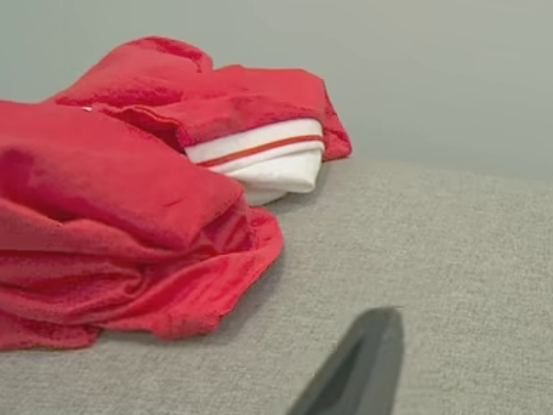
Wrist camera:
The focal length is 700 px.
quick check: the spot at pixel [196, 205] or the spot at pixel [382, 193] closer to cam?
Depth-wise, of the spot at pixel [196, 205] and the spot at pixel [382, 193], the nearer is the spot at pixel [196, 205].
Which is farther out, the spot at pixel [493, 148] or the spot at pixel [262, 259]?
Between the spot at pixel [493, 148] and the spot at pixel [262, 259], the more distant from the lens is the spot at pixel [493, 148].
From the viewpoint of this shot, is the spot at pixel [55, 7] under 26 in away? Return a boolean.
False
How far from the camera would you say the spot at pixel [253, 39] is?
The camera is separated from the spot at pixel [253, 39] by 31.8 in.
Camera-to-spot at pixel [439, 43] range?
Seen from the camera, the spot at pixel [439, 43] lies at a depth of 28.9 in.
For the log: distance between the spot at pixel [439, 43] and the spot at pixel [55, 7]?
Measured point to point, the spot at pixel [439, 43] and the spot at pixel [55, 7] are 16.2 in apart.
